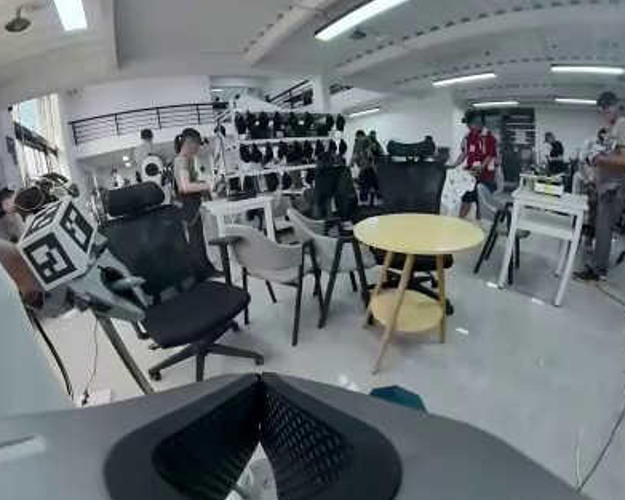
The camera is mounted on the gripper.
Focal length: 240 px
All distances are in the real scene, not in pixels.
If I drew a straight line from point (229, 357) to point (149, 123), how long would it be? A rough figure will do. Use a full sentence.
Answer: Between point (229, 357) and point (149, 123), the distance is 7.8 m.
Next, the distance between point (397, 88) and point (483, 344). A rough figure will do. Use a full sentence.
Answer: The distance from point (397, 88) to point (483, 344) is 5.5 m.
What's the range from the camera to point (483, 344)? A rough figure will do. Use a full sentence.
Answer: The z-distance from the camera to point (483, 344) is 1.3 m.
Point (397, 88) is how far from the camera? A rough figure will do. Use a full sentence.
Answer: Point (397, 88) sits 4.8 m from the camera.
